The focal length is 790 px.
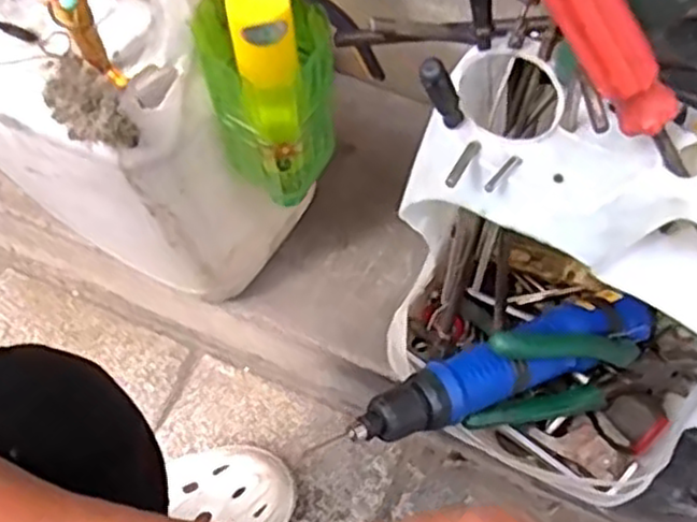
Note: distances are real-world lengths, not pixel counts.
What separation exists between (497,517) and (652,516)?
0.533 m

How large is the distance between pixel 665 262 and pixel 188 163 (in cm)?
27.0

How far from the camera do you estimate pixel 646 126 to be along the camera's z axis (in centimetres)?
32.2

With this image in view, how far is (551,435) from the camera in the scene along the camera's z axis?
0.608 meters

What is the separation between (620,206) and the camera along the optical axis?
1.157 ft

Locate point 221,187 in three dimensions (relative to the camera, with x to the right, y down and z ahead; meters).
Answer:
(-0.084, -0.049, 0.525)

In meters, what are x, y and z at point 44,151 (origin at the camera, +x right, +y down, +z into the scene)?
(-0.181, -0.065, 0.474)

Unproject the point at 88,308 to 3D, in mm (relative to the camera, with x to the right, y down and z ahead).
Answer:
(-283, 52, 867)

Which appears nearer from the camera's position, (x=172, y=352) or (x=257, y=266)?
(x=257, y=266)

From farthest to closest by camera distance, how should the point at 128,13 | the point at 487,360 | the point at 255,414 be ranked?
the point at 255,414, the point at 487,360, the point at 128,13

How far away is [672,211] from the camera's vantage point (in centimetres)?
34.7

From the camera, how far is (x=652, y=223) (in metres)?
0.355

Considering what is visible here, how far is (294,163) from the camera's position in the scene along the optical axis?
0.477 m

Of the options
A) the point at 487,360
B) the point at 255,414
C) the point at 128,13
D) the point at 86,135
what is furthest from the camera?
the point at 255,414

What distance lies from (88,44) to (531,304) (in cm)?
40.5

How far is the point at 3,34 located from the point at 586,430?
48.2cm

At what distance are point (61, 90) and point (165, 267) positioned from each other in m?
0.213

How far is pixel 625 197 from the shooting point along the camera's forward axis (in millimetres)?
351

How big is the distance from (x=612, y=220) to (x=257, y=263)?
1.161 ft

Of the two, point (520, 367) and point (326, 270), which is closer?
point (520, 367)

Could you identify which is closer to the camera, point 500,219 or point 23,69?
point 500,219

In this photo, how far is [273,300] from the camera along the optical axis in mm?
685

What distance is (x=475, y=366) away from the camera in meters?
0.521
